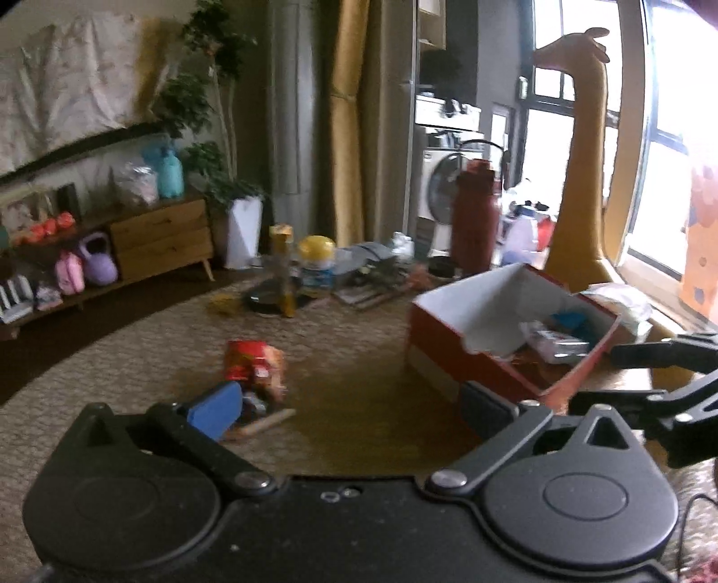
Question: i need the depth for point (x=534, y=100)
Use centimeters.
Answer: ~202.3 centimeters

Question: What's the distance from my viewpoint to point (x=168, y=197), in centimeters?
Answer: ~141.2 centimeters

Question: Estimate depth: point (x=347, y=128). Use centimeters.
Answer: ~149.8 centimeters

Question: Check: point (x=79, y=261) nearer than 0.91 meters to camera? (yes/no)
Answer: no

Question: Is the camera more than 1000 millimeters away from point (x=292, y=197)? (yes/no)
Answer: yes

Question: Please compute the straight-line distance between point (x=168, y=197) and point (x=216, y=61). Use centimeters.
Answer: ~72.8 centimeters

